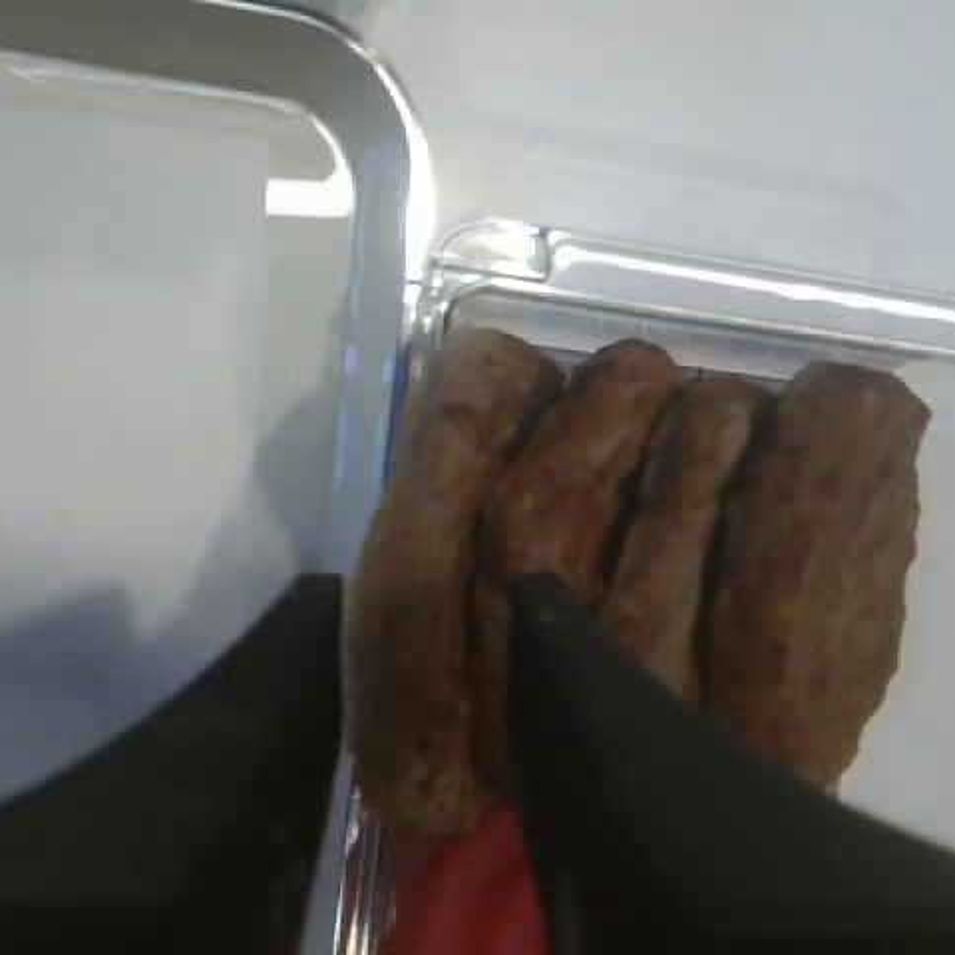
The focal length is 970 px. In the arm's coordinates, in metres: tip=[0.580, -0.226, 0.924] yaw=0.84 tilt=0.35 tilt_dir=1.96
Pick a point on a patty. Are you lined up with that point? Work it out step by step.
Patty: at (488, 386)
Where the gripper would land: (407, 609)
Gap right in the image ≈ 0.015 m
Gap up in the image ≈ 0.033 m
Image right, in the arm's axes = (cos(yaw), sin(yaw)) = (cos(0.84), sin(0.84)) = (0.667, 0.745)
Image up, in the arm's axes = (-sin(yaw), cos(yaw)) = (-0.745, 0.667)
Move = gap right × image right + gap up × image up = 0.015 × (0.667, 0.745) + 0.033 × (-0.745, 0.667) = (-0.015, 0.033) m
Goal = tip + move = (0.580, -0.226) + (-0.015, 0.033) = (0.565, -0.193) m
Length of the move = √((-0.015)² + 0.033²) = 0.036 m
Lined up (within 0.02 m)? 0.036 ≥ 0.02, so no
